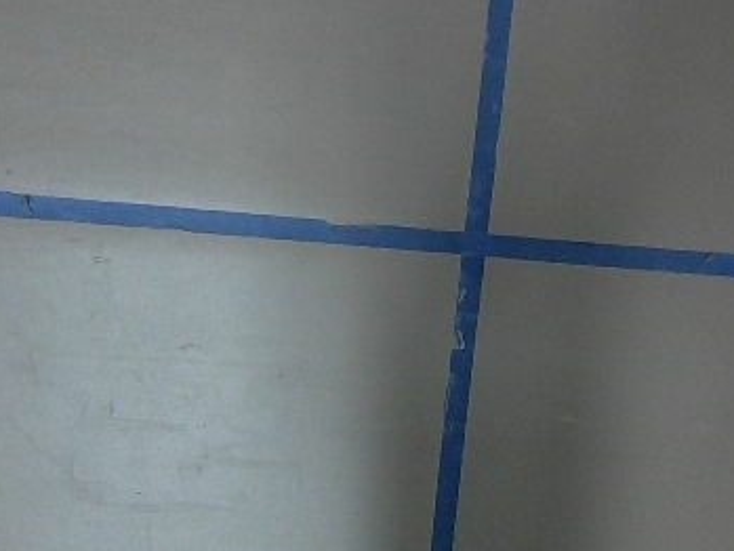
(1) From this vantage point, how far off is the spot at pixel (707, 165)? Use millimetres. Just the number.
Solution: 420
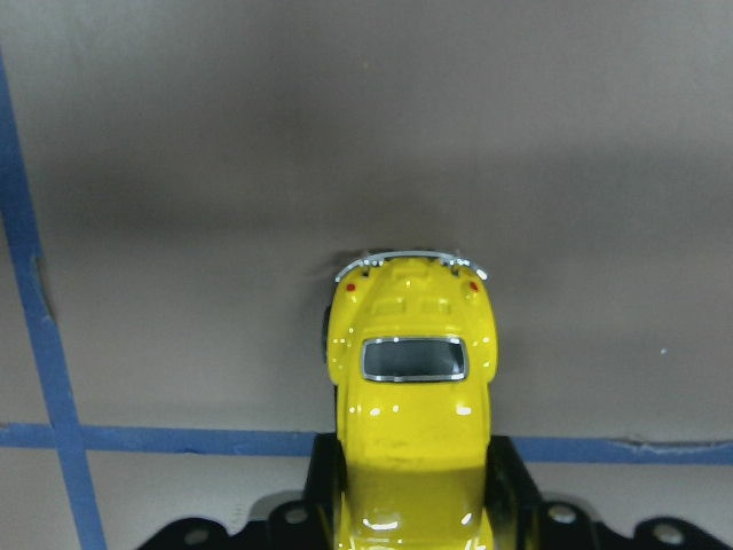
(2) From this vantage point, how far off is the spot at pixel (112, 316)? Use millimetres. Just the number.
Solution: 169
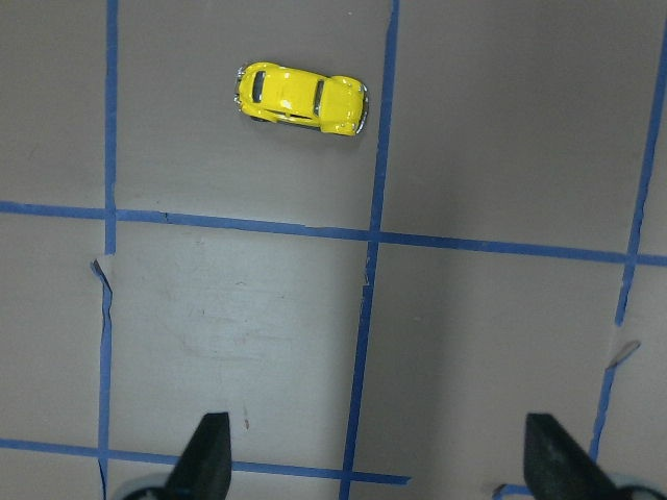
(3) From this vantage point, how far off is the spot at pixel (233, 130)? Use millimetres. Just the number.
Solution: 434
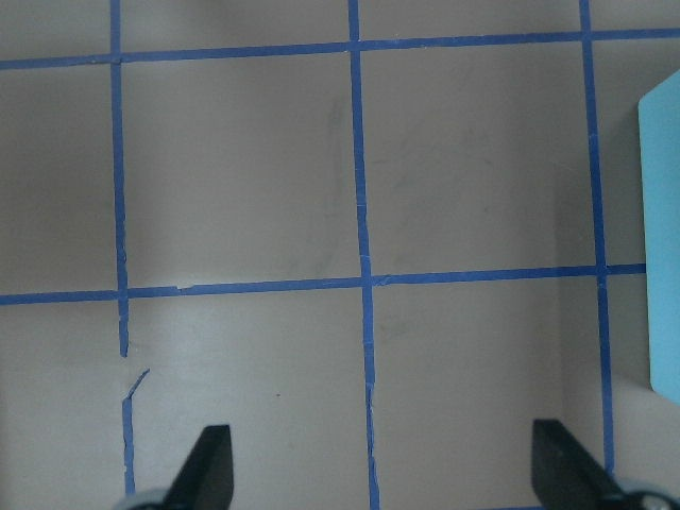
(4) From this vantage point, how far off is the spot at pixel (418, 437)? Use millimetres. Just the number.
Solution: 497
